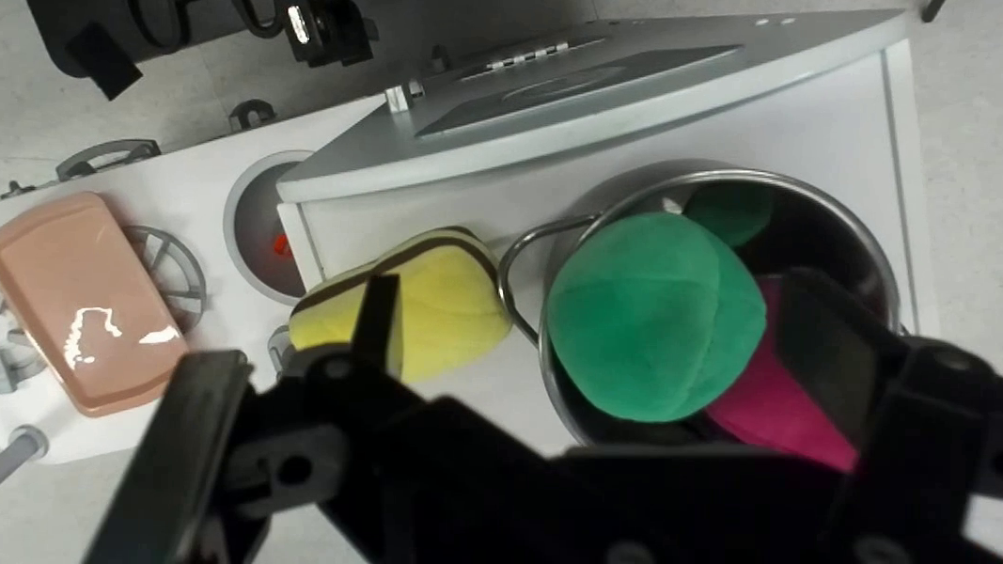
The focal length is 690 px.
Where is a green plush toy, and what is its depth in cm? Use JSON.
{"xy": [655, 316], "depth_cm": 19.3}
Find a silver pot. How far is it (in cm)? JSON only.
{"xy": [755, 174], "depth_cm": 22.1}
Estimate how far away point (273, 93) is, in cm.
108.5
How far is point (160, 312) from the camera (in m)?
0.69
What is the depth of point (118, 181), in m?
0.68
